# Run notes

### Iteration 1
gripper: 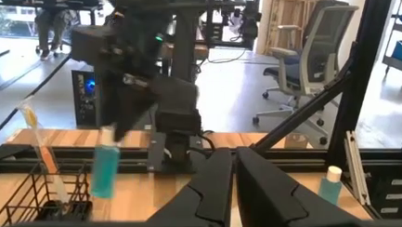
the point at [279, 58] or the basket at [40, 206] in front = the basket at [40, 206]
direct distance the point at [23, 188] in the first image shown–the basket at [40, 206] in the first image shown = 0.079 meters
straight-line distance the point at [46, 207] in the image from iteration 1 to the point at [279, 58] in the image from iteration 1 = 2.266 meters

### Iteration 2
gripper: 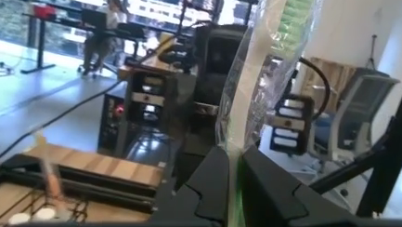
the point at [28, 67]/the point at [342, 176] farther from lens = the point at [28, 67]
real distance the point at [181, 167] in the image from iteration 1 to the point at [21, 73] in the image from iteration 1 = 3.614 meters

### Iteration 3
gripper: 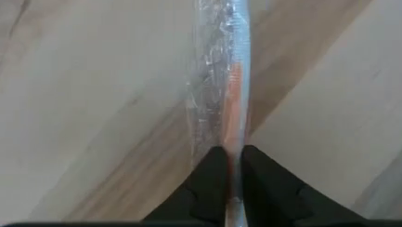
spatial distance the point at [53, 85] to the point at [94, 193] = 0.045 meters
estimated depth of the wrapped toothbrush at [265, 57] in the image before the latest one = 0.105 meters

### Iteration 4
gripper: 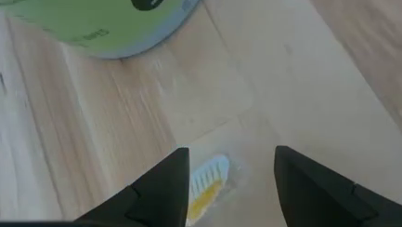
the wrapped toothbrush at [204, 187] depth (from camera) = 0.139 meters
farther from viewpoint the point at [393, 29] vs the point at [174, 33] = the point at [174, 33]
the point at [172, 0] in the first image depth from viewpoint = 0.342 meters
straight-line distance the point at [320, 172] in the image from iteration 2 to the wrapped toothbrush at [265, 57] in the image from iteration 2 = 3.025 meters
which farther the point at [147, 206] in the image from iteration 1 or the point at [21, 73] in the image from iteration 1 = the point at [21, 73] in the image from iteration 1
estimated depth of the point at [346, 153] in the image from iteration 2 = 2.208 meters
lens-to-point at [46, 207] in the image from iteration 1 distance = 0.522 meters
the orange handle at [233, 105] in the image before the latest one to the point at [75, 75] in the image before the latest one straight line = 0.062 meters
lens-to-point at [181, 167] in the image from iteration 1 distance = 0.634 meters
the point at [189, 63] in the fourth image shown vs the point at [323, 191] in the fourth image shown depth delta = 0.081 meters
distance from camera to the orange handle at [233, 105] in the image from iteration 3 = 0.110 meters
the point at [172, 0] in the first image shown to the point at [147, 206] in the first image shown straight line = 0.370 meters
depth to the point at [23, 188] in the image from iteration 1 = 0.574 meters
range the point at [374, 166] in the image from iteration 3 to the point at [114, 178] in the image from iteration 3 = 0.096 meters
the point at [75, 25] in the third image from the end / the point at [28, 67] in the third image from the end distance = 0.868 meters
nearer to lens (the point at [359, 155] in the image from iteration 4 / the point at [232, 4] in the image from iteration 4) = the point at [359, 155] in the image from iteration 4
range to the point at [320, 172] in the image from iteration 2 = 2.853 meters
